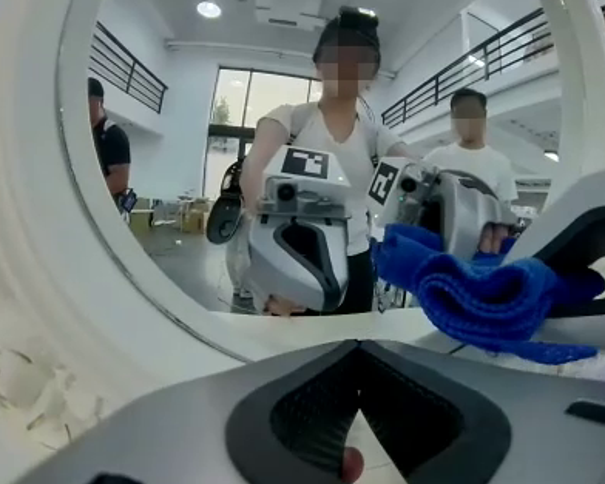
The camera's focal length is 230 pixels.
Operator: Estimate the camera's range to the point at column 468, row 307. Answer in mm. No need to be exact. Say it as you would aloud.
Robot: seventy-eight millimetres
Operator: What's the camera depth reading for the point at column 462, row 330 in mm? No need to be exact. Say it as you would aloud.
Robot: eighty millimetres
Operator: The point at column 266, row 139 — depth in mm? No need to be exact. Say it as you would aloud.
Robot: five hundred fifty-eight millimetres
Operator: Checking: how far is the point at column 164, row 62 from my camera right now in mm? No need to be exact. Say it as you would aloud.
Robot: four thousand eight hundred nineteen millimetres
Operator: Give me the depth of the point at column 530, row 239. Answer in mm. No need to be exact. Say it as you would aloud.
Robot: eighty-eight millimetres
